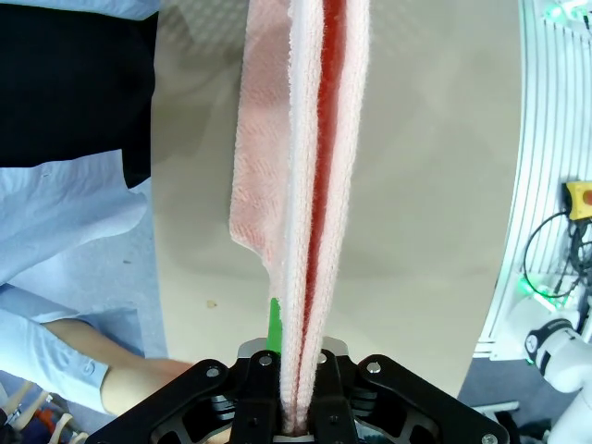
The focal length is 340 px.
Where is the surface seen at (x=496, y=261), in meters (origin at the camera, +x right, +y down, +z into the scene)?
(0.343, 0.059, 0.496)

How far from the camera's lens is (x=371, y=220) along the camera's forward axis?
19.66 inches

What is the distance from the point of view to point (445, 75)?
16.91 inches

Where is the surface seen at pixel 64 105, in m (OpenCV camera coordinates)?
(-0.281, -0.148, 0.323)

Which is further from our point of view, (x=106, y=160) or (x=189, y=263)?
(x=189, y=263)

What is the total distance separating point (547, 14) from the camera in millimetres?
472

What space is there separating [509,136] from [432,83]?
152 millimetres

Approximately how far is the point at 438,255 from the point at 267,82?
14.68 inches

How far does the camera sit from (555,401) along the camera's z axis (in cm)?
156.3

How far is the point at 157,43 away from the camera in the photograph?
45.6 cm

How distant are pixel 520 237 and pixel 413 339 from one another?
342 mm

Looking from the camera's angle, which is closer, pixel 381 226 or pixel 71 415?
pixel 381 226

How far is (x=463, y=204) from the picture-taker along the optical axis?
18.84 inches

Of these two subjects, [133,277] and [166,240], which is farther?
[133,277]

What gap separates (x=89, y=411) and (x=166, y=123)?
8.821ft

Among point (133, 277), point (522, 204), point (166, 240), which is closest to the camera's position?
point (166, 240)

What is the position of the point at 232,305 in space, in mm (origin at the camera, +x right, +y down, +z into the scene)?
(-106, 136, 561)

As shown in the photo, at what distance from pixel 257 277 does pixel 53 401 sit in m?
2.96

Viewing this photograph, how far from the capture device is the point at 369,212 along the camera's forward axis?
1.628ft

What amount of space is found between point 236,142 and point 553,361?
0.70 metres

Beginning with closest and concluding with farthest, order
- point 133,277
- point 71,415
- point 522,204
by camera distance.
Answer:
point 522,204
point 133,277
point 71,415

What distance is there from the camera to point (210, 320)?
573 mm

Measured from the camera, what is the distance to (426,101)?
0.44 m
